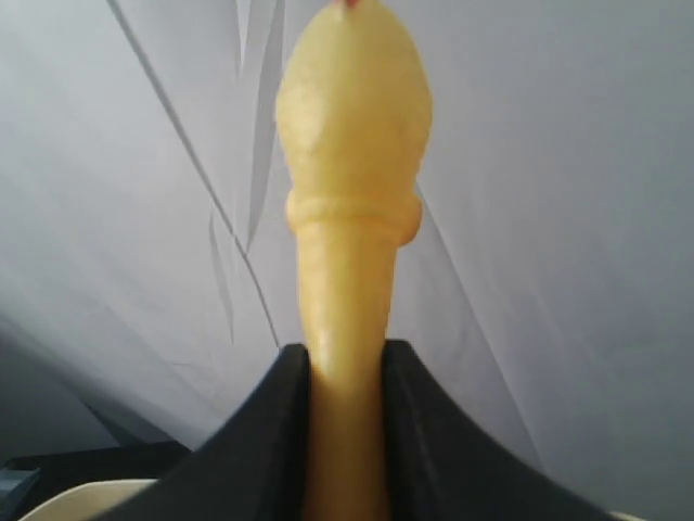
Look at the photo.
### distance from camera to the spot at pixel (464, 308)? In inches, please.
15.1 inches

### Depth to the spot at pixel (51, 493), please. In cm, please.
88.2 centimetres

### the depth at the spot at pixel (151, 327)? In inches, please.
19.6 inches

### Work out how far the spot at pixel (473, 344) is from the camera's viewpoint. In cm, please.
40.0 centimetres

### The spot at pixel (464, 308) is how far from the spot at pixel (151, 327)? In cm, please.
29.1 centimetres

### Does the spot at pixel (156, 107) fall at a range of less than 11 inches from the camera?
no

